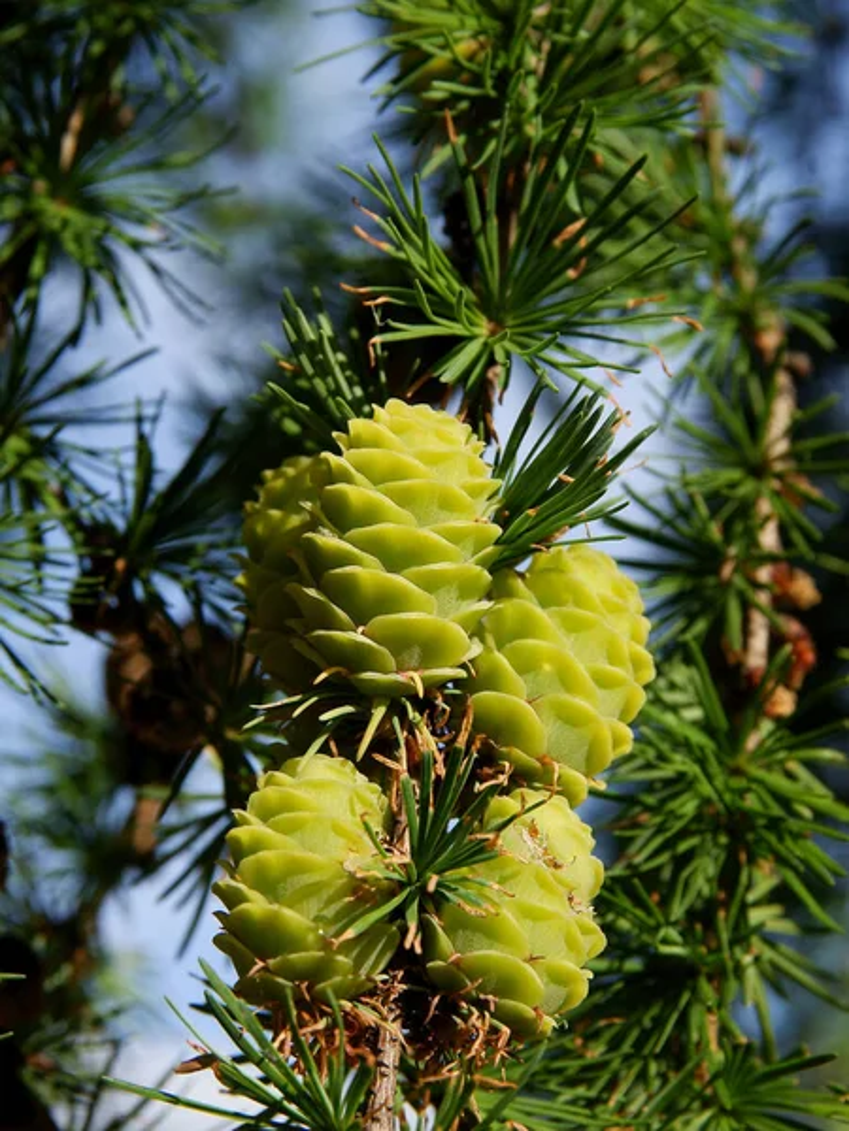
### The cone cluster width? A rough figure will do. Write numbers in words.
four centimetres

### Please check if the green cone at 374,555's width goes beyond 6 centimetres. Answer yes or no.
no

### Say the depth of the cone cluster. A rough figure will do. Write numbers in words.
twenty-one centimetres

